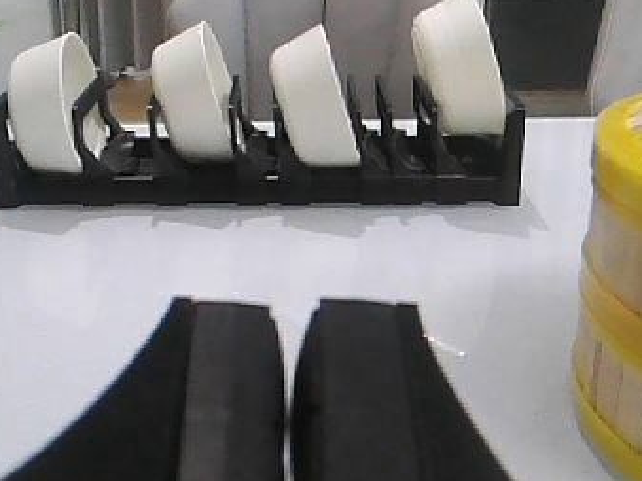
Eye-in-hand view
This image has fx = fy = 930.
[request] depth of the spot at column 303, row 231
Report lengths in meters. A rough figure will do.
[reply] Around 0.67 metres
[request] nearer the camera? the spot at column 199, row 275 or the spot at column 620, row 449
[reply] The spot at column 620, row 449
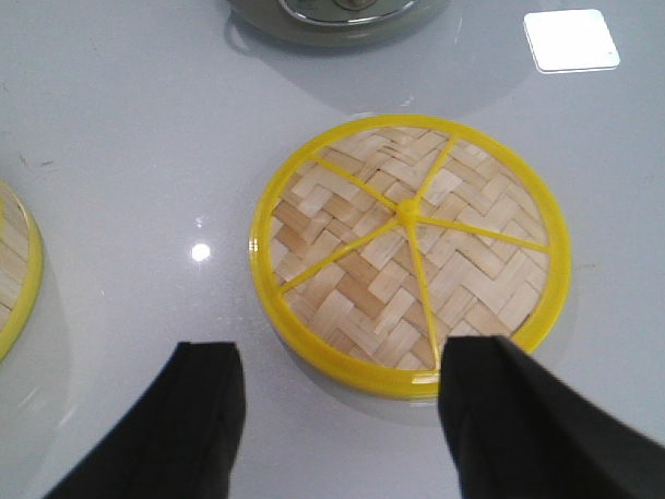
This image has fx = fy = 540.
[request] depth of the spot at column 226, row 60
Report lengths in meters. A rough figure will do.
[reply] Around 0.50 metres
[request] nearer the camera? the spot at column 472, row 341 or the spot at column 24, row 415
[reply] The spot at column 472, row 341
